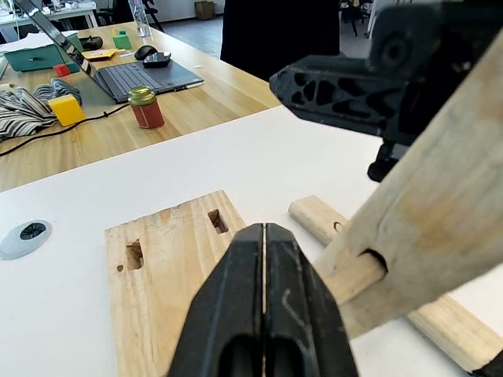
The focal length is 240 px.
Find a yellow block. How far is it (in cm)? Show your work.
Position in the image: (65, 106)
Opposite edges: (56, 115), (77, 102)
Size in the image = sqrt((77 - 56)^2 + (115 - 102)^2) = 25 px
Actual size: about 5.2 cm
Distance = focal length * actual size / size in the image = 240 * 5.2 / 25 = 49.9 cm
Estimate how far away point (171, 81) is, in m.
0.672
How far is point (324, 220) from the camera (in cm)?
27.4
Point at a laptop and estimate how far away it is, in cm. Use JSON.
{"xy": [115, 80], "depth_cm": 67.4}
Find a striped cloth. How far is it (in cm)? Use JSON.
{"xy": [27, 114], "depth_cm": 51.7}
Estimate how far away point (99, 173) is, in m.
0.374
